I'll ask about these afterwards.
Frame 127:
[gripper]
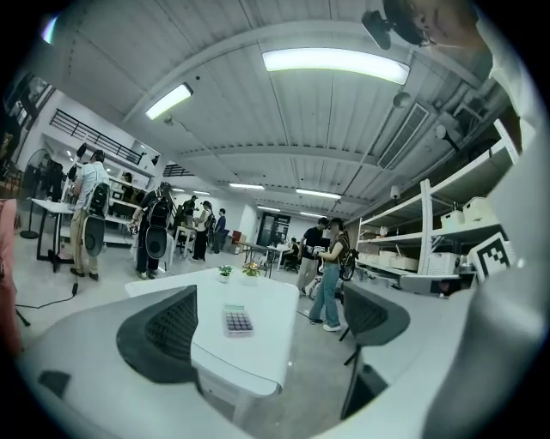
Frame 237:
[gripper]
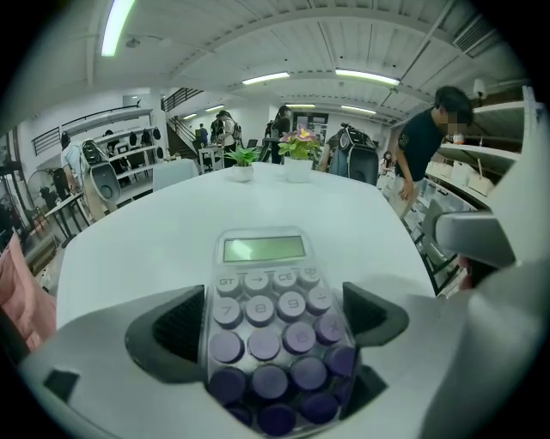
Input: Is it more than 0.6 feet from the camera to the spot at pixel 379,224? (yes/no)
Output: yes
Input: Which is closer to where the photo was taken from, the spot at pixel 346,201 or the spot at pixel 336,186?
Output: Of the spot at pixel 346,201 and the spot at pixel 336,186, the shallower in depth is the spot at pixel 346,201.
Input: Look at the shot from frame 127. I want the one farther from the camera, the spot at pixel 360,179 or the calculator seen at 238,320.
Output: Looking at the spot at pixel 360,179 and the calculator seen at 238,320, the one further back is the spot at pixel 360,179.
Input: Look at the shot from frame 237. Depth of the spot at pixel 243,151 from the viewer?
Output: The spot at pixel 243,151 lies at roughly 1.0 feet from the camera.
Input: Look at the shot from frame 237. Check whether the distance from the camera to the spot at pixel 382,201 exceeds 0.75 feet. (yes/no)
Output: yes
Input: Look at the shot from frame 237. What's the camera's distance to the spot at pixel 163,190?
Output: The spot at pixel 163,190 has a depth from the camera of 1.0 feet.
